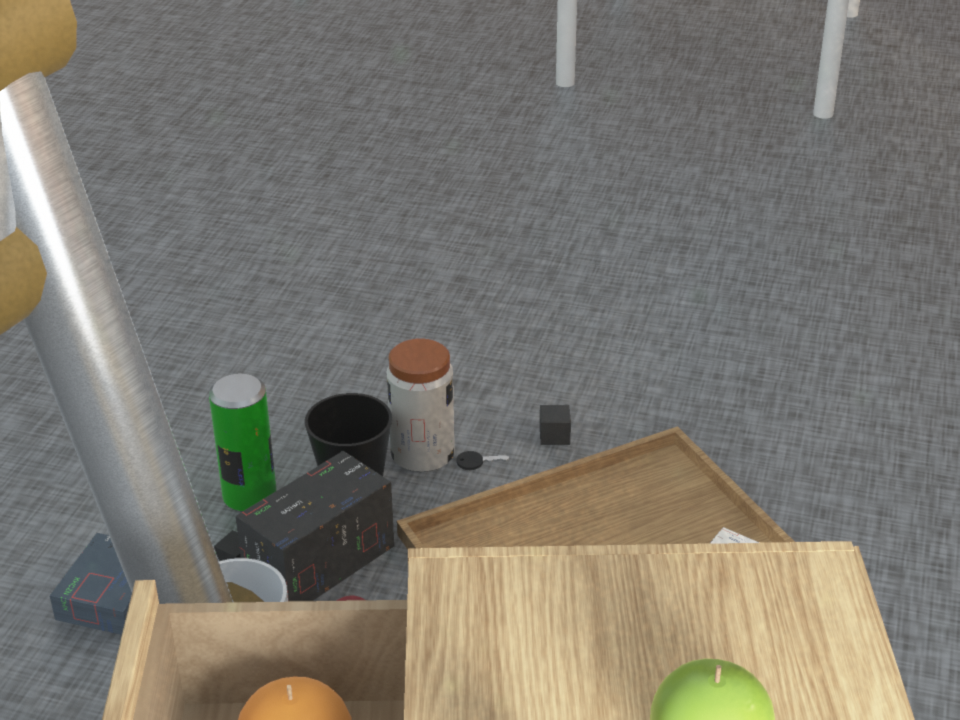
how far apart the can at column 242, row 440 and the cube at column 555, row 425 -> 1.1 ft
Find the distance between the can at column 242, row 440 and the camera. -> 4.7 ft
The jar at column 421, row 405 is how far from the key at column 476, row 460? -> 0.3 ft
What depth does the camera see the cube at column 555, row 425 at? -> 5.1 ft
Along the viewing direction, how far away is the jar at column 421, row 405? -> 4.9 ft
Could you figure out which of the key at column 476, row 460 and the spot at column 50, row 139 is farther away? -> The key at column 476, row 460
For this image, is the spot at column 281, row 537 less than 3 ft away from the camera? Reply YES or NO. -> NO
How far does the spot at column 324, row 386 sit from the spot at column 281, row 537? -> 1.1 ft
